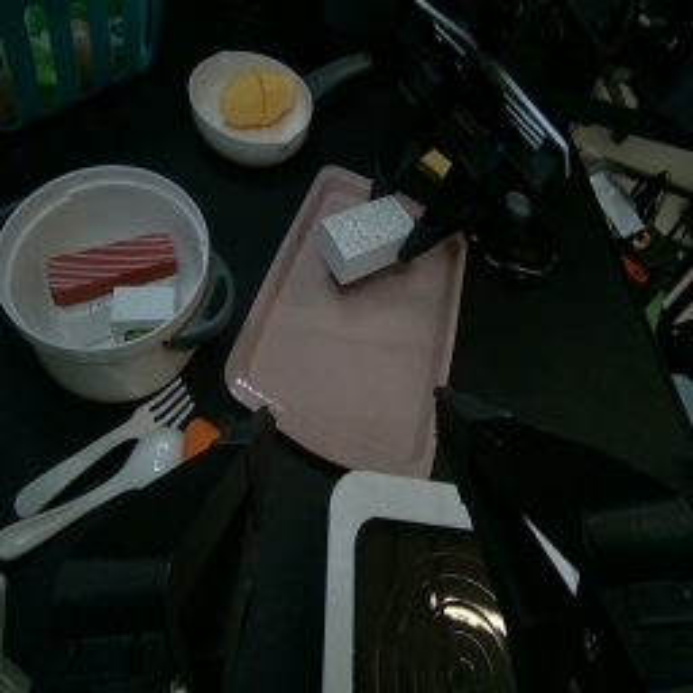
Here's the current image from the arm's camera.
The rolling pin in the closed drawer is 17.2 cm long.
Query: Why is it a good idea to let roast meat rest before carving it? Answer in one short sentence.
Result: Resting helps the meat keep its juices when it is cut.
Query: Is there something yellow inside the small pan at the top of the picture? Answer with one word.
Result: Yes
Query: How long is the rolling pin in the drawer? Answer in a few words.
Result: 17.2 cm
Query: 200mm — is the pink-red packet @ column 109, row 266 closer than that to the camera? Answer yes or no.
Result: no
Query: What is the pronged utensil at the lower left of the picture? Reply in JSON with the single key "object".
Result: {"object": "fork"}
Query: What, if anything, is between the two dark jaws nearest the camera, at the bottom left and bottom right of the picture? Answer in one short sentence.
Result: The near jaws are open and aren't gripping anything.
